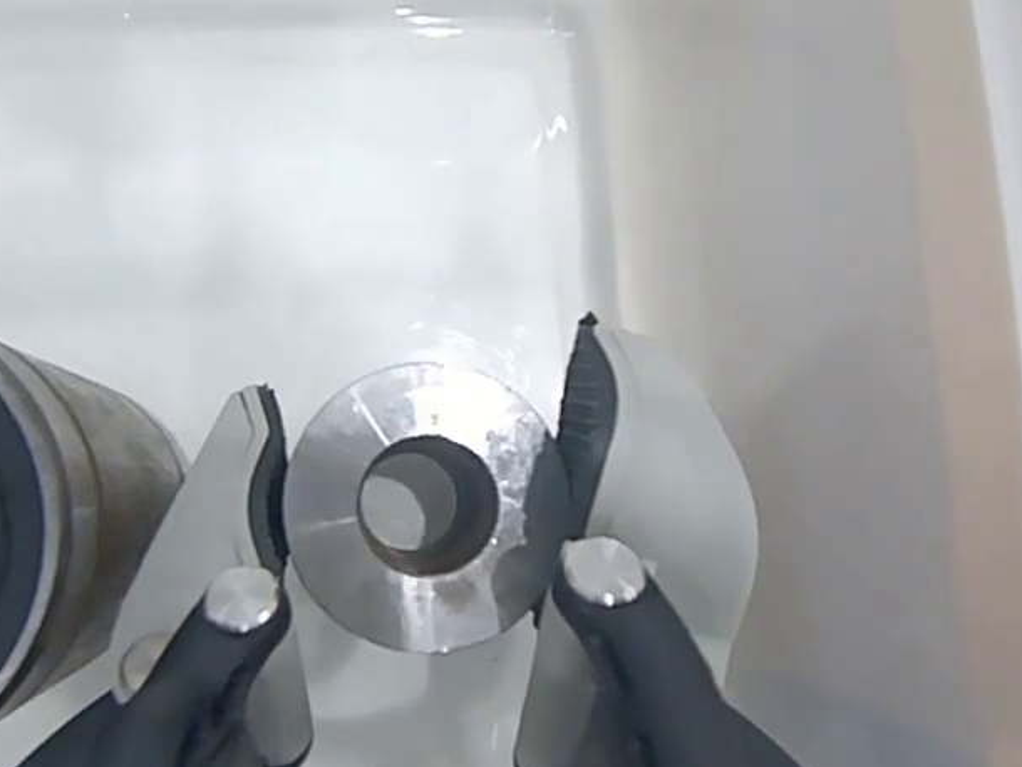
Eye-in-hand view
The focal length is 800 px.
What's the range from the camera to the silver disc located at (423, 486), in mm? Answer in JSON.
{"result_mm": 112}
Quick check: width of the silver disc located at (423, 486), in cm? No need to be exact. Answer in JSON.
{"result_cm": 4}
